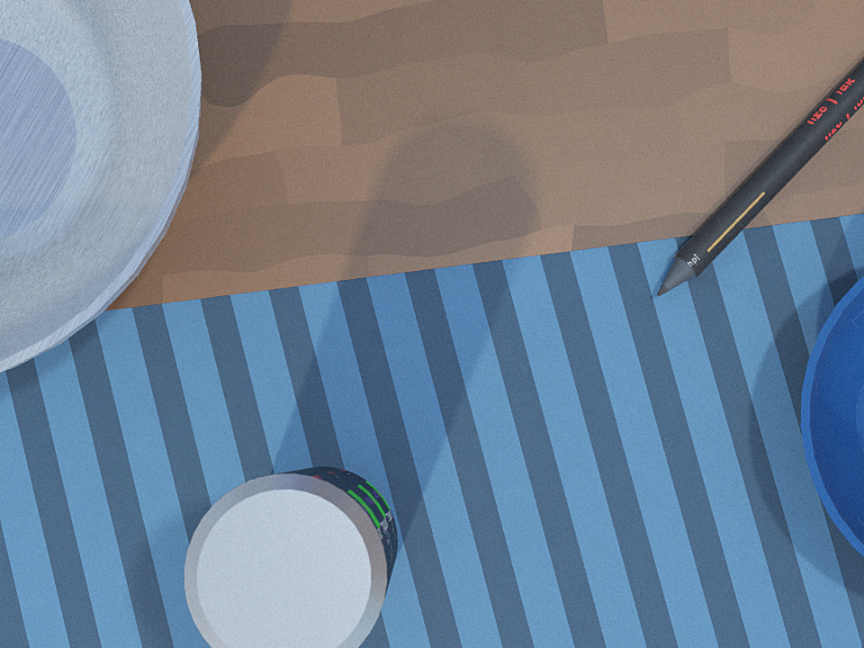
Which one is farther, camera-wise: the spot at column 34, row 509 or the can at column 292, row 562?
spot at column 34, row 509
How far do you reckon the can at column 292, row 562 is from the spot at column 206, row 41? Use inches.
9.0
What depth does the camera see the spot at column 212, row 294 at? Use inches.
19.0
Say whether the spot at column 213, row 511 is located less than 26 inches from the camera that shot this.
Yes.
Could you check which is nearer to the camera, the spot at column 300, row 508 or the spot at column 202, row 643?
spot at column 300, row 508
Looking at this photo, what's the depth of the spot at column 206, row 41? Use inches.
19.4
What's the distance to the spot at column 97, row 642 from the camera position? Use inches.
18.6
